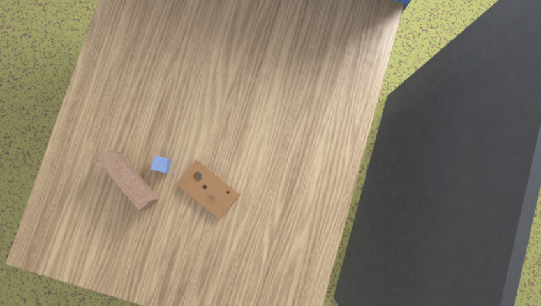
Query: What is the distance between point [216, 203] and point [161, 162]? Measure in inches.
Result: 6 inches
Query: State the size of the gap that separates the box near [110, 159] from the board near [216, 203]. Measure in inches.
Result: 2 inches
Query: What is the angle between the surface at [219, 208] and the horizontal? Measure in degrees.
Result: 0°
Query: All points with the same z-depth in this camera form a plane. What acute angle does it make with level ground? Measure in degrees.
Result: 6°
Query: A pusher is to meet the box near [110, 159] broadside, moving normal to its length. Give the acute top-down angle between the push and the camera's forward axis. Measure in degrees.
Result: 49°
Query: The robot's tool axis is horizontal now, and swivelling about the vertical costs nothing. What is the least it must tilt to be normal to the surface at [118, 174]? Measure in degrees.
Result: 90°
